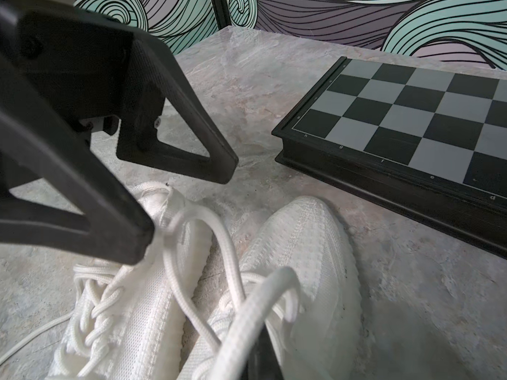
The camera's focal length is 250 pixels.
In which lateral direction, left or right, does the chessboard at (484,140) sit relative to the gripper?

right

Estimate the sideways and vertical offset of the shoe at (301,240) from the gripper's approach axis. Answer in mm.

42 right; 23 down

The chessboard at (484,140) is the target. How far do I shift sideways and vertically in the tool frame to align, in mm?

189 right; 35 up

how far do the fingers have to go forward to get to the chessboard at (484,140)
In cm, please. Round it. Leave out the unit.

13

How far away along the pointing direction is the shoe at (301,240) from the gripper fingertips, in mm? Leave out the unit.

85

